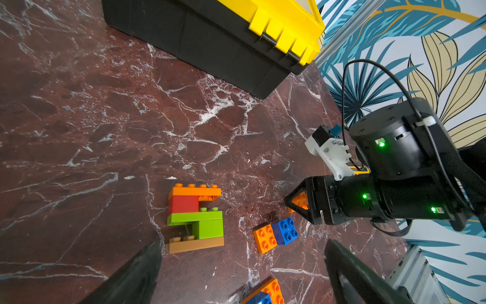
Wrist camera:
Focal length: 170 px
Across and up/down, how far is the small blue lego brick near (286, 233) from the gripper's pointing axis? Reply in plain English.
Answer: Move 6.9 cm right and 14.0 cm down.
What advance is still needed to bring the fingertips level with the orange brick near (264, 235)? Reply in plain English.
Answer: 11.9 cm more.
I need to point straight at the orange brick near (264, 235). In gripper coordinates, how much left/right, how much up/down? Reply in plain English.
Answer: Shift 3.4 cm right and 14.1 cm down.
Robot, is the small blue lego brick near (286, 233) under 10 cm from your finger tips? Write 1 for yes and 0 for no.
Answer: 0
